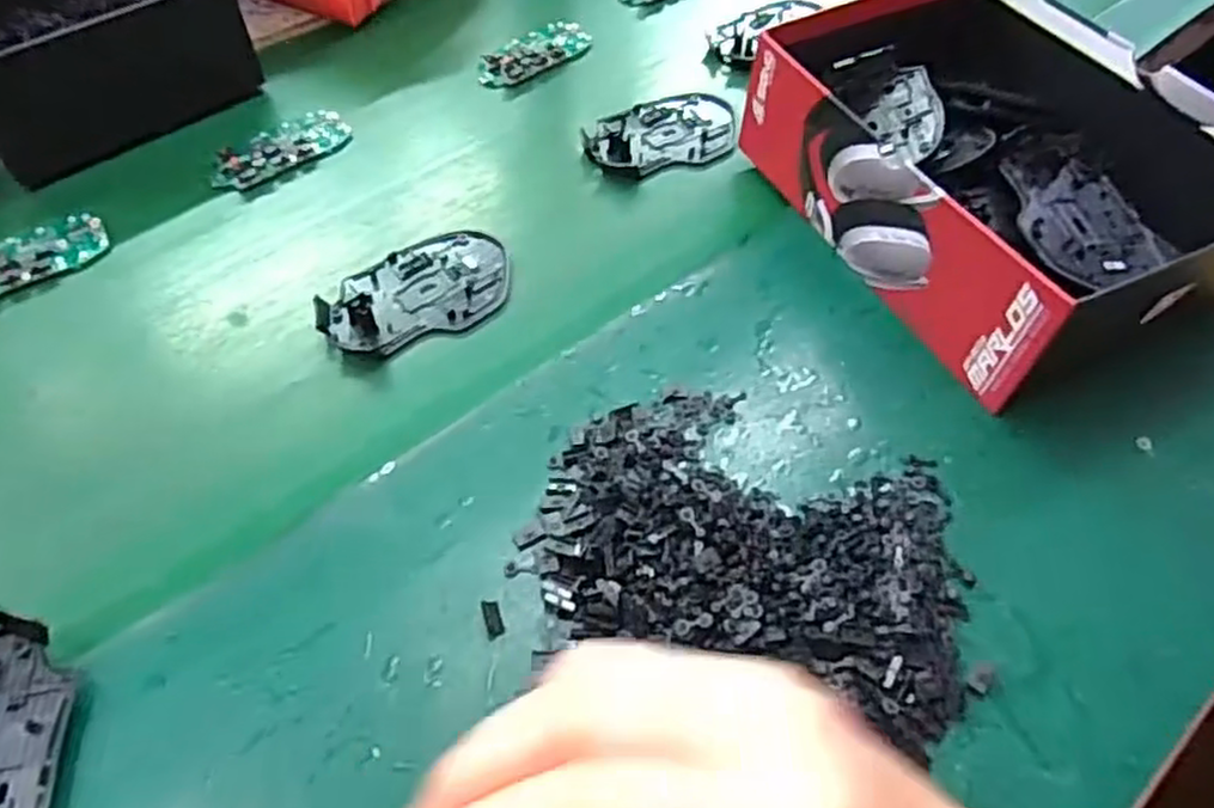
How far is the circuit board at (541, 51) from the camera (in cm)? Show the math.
Endpoints: (480, 83), (588, 33)
Actual size ≈ 9.4 cm
Size in pixels = √((588 - 480)² + (83 - 33)²) = 119 px
Focal length ≈ 820 px
Depth = focal length · actual size / size in pixels = 820 · 9.4 / 119 = 64.8 cm
